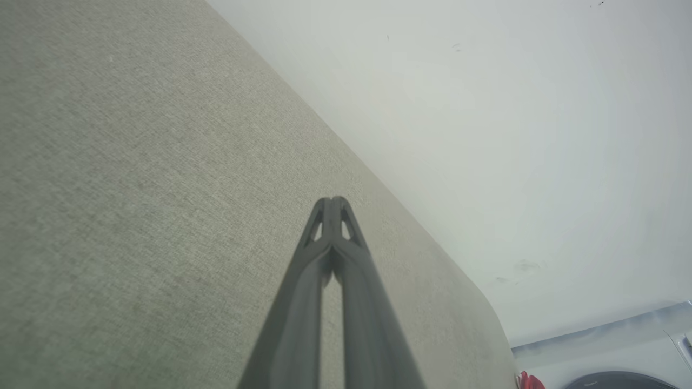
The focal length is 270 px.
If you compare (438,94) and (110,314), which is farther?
(438,94)

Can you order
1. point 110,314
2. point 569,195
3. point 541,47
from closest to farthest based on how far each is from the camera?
point 110,314 < point 541,47 < point 569,195

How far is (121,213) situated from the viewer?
150 mm

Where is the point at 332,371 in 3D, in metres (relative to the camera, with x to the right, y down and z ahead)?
(-0.012, 0.146, 0.203)

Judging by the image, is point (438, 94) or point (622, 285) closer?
point (438, 94)

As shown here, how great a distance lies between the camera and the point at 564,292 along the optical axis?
91.4 centimetres

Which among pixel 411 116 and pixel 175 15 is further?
pixel 411 116

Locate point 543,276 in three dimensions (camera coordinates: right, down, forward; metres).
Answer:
(0.670, 0.312, 0.883)

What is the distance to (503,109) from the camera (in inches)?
23.04

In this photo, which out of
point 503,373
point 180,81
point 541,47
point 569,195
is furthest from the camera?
point 569,195

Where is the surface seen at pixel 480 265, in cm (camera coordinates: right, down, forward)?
(44.9, 27.0, 88.6)

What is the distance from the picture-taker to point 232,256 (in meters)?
0.187

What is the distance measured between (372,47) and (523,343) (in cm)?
139.9

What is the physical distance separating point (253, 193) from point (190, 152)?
58 millimetres

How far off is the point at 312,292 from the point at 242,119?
0.787 ft

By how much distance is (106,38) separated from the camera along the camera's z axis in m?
0.197

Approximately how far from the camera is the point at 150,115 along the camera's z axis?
0.193m

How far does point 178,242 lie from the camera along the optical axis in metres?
0.166

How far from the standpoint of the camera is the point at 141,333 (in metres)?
0.134

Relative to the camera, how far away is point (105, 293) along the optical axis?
0.427 feet

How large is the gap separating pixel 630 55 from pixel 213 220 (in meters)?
0.779

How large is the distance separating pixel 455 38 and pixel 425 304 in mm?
496
